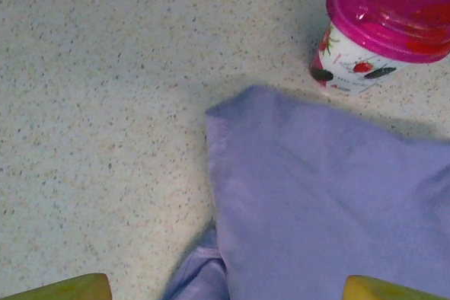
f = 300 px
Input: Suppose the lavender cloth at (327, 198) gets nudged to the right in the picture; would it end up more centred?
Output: no
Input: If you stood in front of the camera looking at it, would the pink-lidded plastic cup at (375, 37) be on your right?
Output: no
